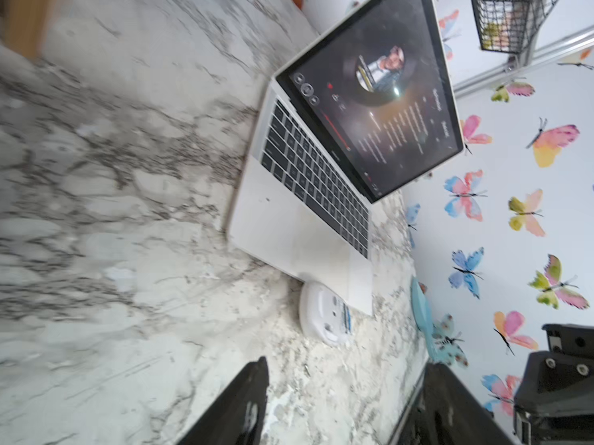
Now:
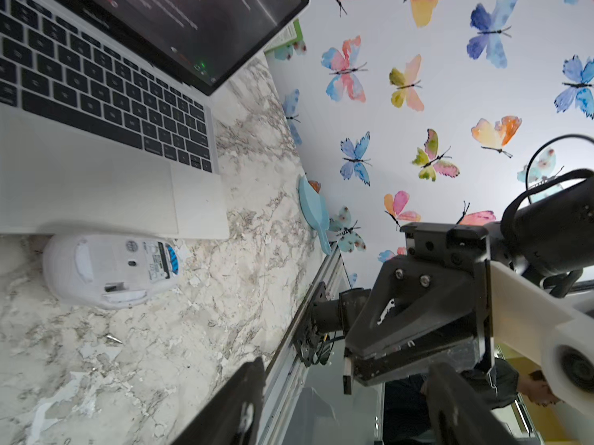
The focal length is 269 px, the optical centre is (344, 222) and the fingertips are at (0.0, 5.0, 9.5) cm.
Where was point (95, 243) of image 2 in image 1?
[324, 292]
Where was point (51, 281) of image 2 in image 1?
[305, 310]
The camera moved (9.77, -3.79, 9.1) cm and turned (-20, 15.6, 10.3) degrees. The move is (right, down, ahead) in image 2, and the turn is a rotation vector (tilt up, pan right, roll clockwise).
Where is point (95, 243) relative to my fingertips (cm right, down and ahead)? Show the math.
Match in image 1: (324, 292)
Lens distortion: small
Corrected for the turn = (324, 292) rotated by (20, -15.6, -10.3) degrees = (253, 207)
Shift in x = 253 - 95 = 158 px
Pixels from centre = 253 - 344 = -91 px
Depth = (focal length × move right - pixels from centre × move ahead) / shift = (269 × 9.77 - (-91) × 9.1) / 158 = (2628.13 - (-828.1)) / 158 = 3456.23 / 158 = 21.9 cm
Right of the camera ≈ -20.4 cm
Down from the camera ≈ 1.5 cm
Offset = (right, down, depth) - fingertips = (-20.4, 1.5, 21.9) - (0.0, 5.0, 9.5) = (-20.4, -3.5, 12.4) cm
Between the fingers? no
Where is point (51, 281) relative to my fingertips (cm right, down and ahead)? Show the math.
Match in image 1: (305, 310)
Lens distortion: small
Corrected for the turn = (305, 310) rotated by (20, -15.6, -10.3) degrees = (238, 228)
Shift in x = 238 - 51 = 187 px
Pixels from centre = 238 - 344 = -106 px
Depth = (focal length × move right - pixels from centre × move ahead) / shift = (269 × 9.77 - (-106) × 9.1) / 187 = (2628.13 - (-964.6)) / 187 = 3592.73 / 187 = 19.2 cm
Right of the camera ≈ -21.1 cm
Down from the camera ≈ 3.9 cm
Offset = (right, down, depth) - fingertips = (-21.1, 3.9, 19.2) - (0.0, 5.0, 9.5) = (-21.1, -1.1, 9.7) cm
Between the fingers? no
